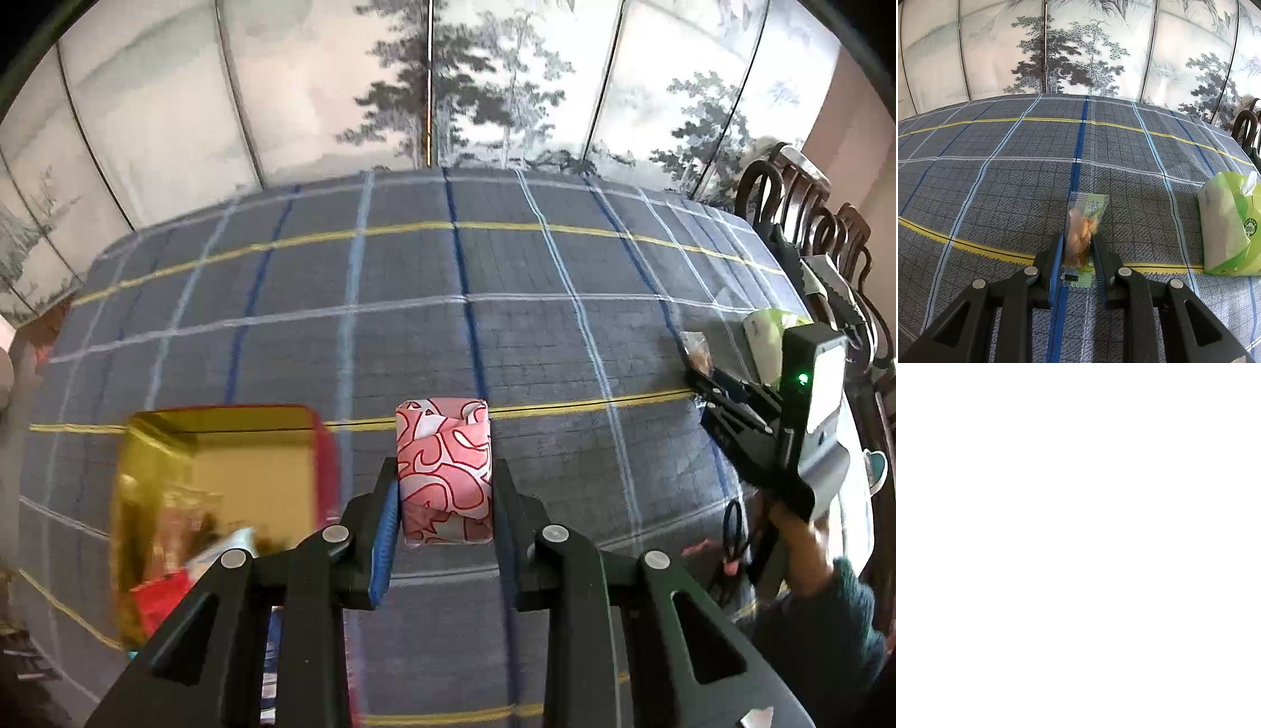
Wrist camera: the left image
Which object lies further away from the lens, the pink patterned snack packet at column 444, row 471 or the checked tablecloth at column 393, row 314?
The checked tablecloth.
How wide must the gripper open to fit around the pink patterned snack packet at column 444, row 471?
2.9 cm.
